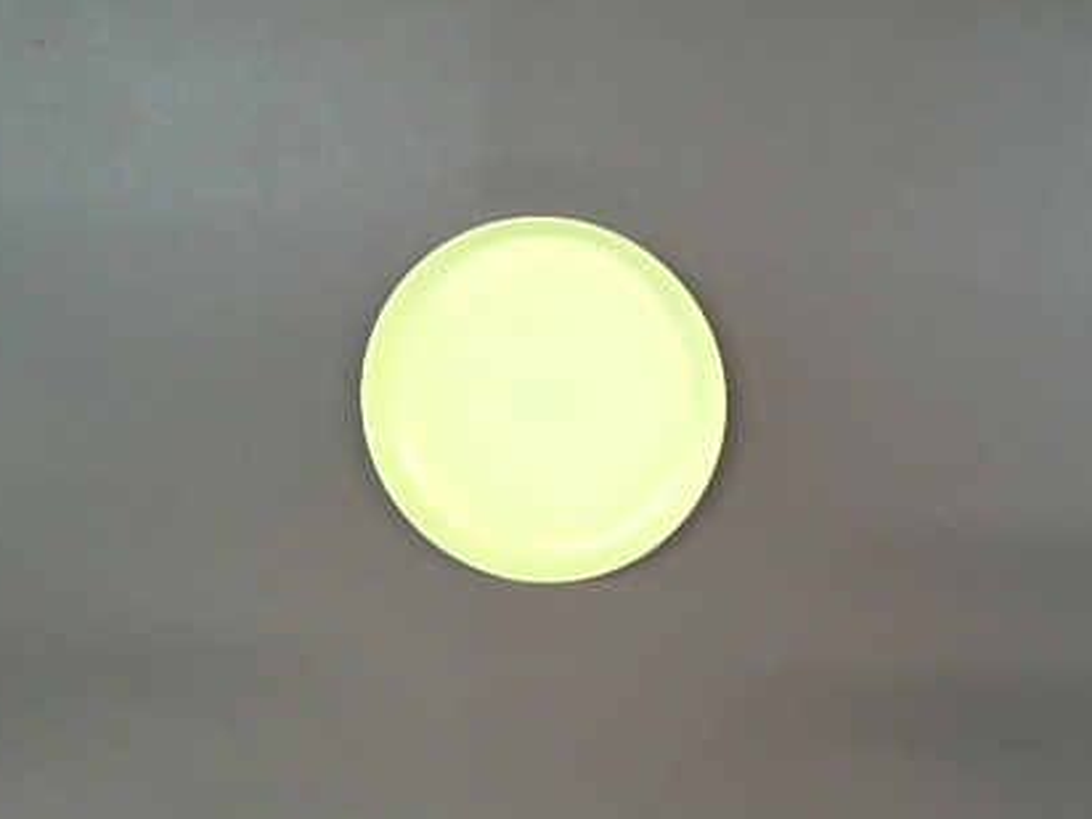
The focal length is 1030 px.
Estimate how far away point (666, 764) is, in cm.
56.6
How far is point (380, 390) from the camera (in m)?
0.523
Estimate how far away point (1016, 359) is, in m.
0.522
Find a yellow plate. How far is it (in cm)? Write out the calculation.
Position in the image: (542, 369)
Endpoints: (414, 269), (672, 528)
Apparent span = sqrt((672 - 414)^2 + (528 - 269)^2) = 366 px
Physical span ≈ 18.4 cm
Distance = focal length * physical span / apparent span = 1030 * 18.4 / 366 = 51.8 cm
